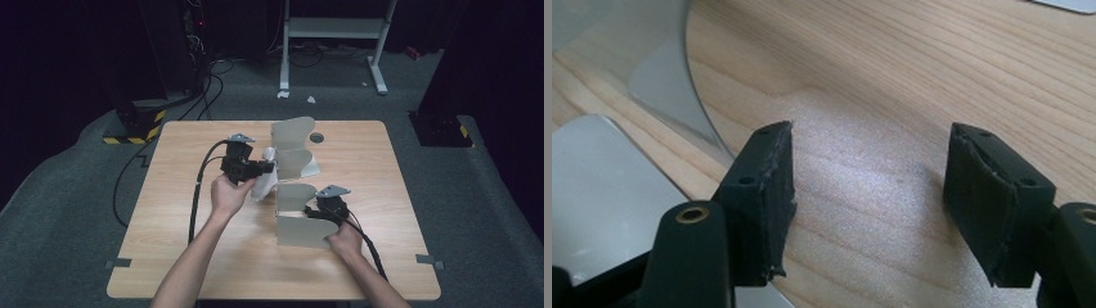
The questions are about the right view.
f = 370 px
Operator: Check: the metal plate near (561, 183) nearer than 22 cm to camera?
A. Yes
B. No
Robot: A.
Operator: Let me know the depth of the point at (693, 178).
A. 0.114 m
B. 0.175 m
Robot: A.
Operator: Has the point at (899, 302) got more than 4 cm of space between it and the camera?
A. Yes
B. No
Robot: A.
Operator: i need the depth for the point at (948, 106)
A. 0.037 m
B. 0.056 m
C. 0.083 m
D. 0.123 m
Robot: D.
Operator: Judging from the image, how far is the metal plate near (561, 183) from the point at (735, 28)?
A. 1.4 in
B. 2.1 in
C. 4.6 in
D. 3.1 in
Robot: D.
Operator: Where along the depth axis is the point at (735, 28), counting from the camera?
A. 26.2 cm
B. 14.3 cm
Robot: B.
